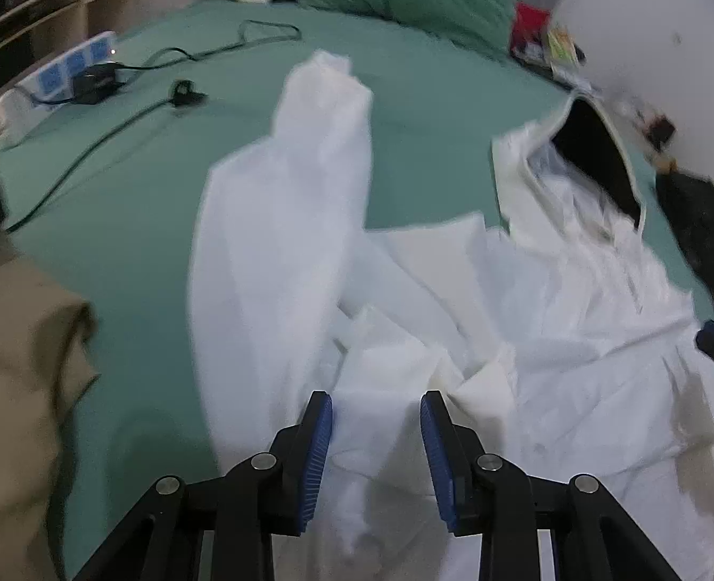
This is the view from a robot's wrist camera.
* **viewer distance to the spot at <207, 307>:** 14.2 centimetres
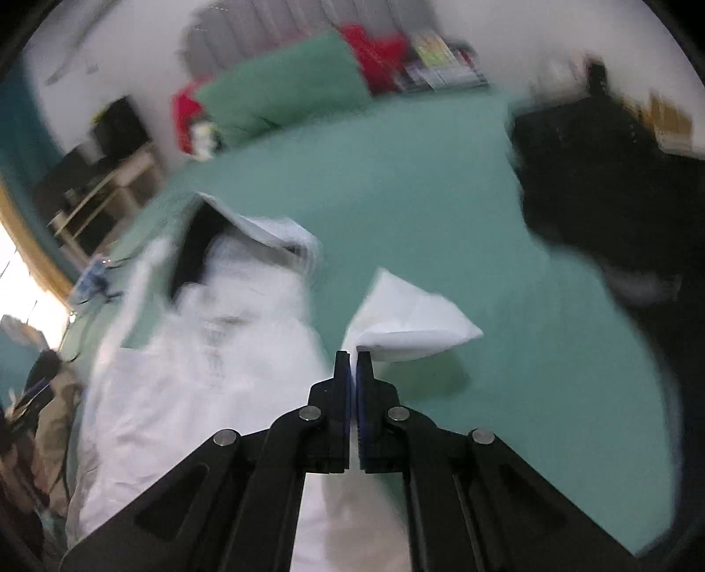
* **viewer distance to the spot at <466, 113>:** 45.5 centimetres
